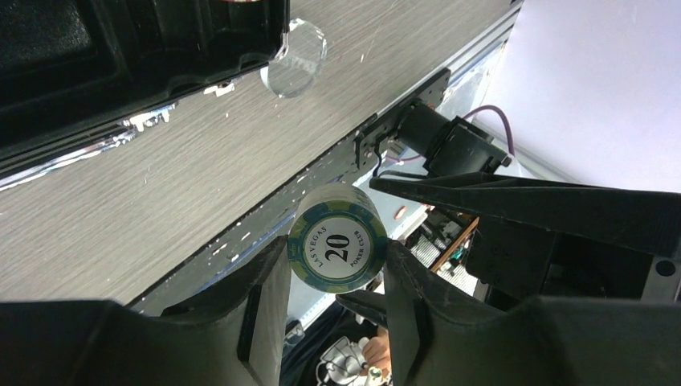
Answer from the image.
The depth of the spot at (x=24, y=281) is 233 mm.
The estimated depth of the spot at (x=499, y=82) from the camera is 722 mm.
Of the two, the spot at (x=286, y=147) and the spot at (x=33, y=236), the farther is the spot at (x=286, y=147).
